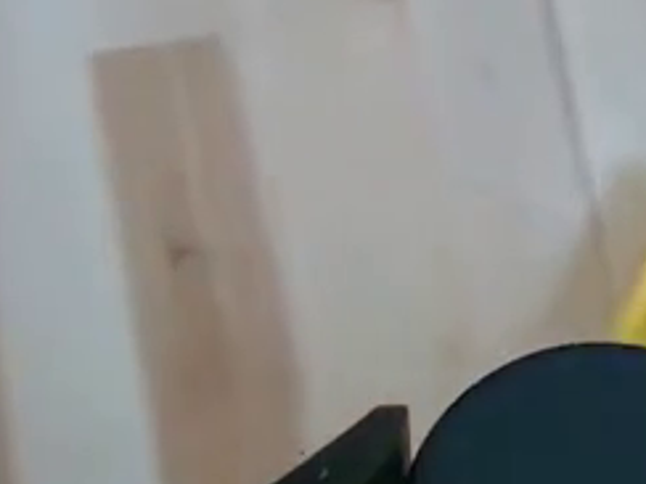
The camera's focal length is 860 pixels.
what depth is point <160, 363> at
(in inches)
about 9.8 inches
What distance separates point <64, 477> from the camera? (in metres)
about 0.247 metres
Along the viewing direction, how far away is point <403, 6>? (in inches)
about 10.2 inches
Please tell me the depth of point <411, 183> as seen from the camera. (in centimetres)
about 25.0 centimetres
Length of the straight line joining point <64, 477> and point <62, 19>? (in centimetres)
about 12.6 centimetres
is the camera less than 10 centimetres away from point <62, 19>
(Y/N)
N
